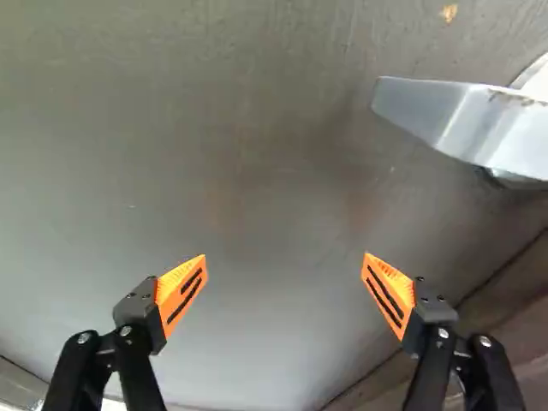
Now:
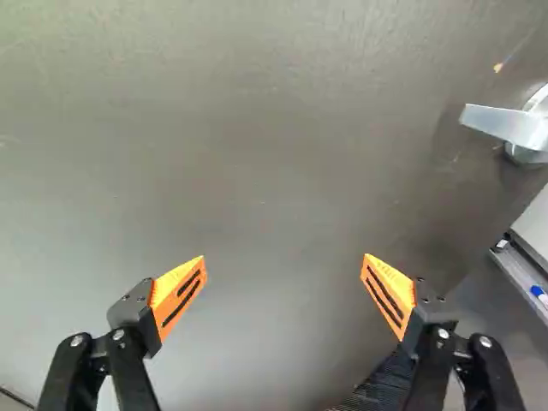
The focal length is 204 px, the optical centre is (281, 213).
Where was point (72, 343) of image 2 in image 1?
on the gripper
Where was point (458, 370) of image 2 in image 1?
on the gripper
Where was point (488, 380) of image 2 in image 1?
on the gripper
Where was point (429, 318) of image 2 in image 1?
on the gripper
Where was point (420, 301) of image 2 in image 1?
on the gripper
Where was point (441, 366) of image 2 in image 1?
on the gripper
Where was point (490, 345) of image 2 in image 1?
on the gripper
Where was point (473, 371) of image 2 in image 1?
on the gripper
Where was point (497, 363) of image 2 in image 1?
on the gripper
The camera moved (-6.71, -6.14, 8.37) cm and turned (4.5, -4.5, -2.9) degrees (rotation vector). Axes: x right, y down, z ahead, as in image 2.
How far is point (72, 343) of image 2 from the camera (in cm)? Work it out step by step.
In image 1: it moves with the camera, so can't triangulate
Depth: about 9.8 cm
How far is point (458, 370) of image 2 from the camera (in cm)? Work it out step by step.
In image 1: it moves with the camera, so can't triangulate
Depth: about 10.1 cm
